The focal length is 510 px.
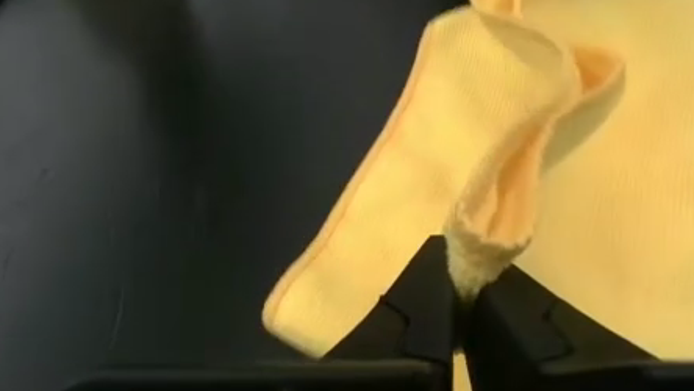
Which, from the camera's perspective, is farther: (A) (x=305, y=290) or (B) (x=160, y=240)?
(B) (x=160, y=240)

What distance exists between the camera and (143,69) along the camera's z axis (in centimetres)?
30.8

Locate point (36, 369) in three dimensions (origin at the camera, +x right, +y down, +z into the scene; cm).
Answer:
(-11.3, 6.4, 20.4)

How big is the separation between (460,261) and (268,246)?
132 mm

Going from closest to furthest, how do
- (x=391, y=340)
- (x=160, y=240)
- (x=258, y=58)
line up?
(x=391, y=340), (x=160, y=240), (x=258, y=58)

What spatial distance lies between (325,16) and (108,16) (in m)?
0.158

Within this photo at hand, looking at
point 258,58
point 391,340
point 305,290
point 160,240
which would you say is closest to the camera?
point 391,340

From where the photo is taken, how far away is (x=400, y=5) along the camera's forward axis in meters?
0.289

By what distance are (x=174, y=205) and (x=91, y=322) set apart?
0.056m

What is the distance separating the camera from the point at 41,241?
24.4 cm

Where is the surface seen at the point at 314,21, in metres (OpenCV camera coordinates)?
(-0.018, -0.103, 0.299)

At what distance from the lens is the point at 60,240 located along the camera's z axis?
0.793 feet

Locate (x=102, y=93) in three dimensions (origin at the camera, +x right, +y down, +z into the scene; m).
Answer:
(-0.138, -0.059, 0.303)

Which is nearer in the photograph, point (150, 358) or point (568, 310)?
point (568, 310)

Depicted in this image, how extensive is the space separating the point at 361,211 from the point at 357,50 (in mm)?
112

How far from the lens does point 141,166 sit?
258 mm

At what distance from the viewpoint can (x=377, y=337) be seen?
6.4 cm

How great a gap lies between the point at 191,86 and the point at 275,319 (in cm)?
15.8

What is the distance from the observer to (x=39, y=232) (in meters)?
0.247

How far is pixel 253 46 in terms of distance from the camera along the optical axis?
297mm

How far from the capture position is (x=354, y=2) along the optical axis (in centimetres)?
30.2

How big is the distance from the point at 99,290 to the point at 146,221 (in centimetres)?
3.3

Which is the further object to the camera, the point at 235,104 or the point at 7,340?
the point at 235,104
